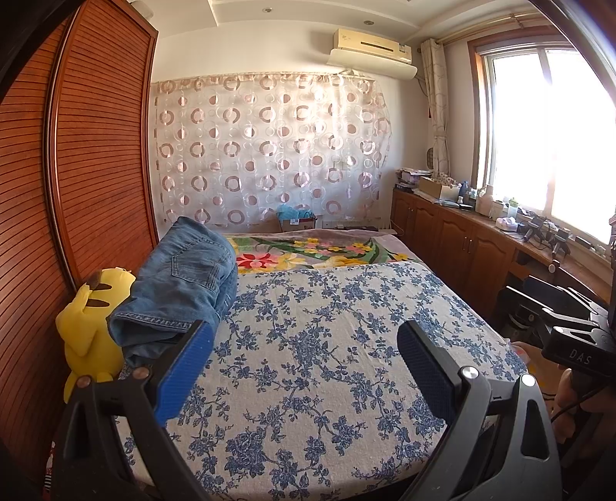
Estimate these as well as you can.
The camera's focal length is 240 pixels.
Input: Hey, which is nearer the camera, point [199, 268] or point [253, 80]? Reply in plain English.
Output: Looking at point [199, 268] and point [253, 80], the camera sits closer to point [199, 268].
Input: Kindly provide the distance between point [253, 80] and point [427, 117]. (in centimeters) Reply in plain English.
Output: The segment joining point [253, 80] and point [427, 117] has a length of 182cm.
Input: Point [266, 65] — depth (centimeters)? Reply in plain English.
Output: Point [266, 65] sits 159cm from the camera.
